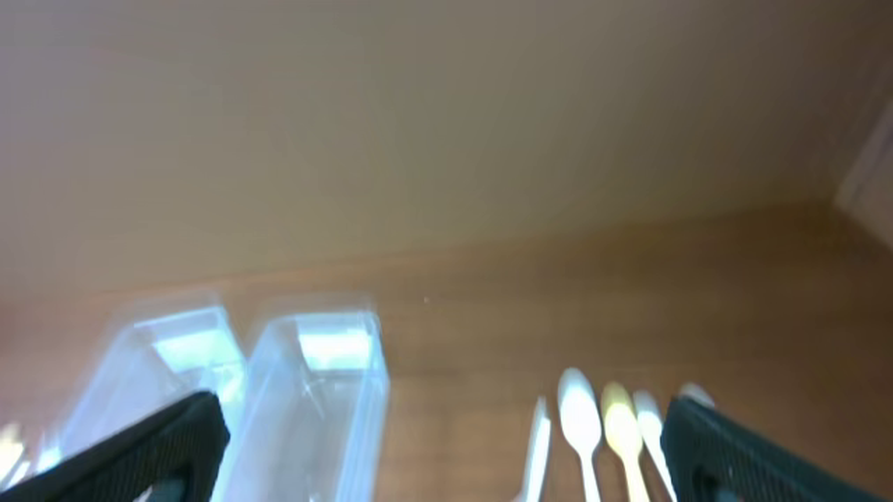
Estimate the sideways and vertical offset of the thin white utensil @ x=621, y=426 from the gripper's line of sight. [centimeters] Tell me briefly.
That's 17.7 centimeters to the right and 27.5 centimeters down.

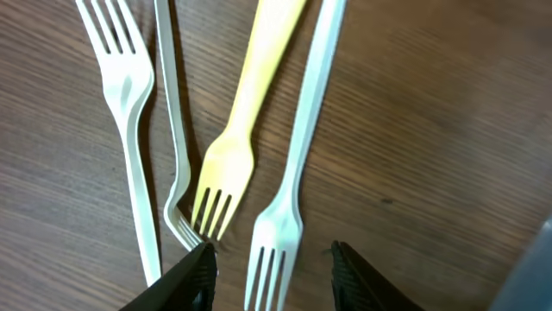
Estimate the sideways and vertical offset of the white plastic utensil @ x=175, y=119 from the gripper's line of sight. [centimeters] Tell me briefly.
That's 5.2 centimeters to the left and 2.5 centimeters up.

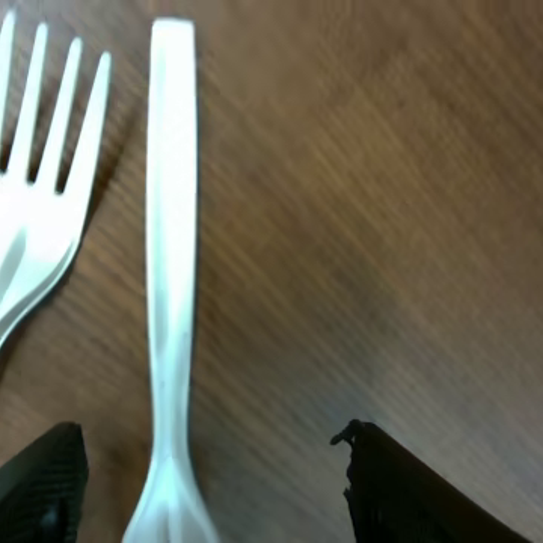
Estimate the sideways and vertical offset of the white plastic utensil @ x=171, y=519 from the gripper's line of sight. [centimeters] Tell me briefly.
That's 1.2 centimeters to the left and 4.2 centimeters down.

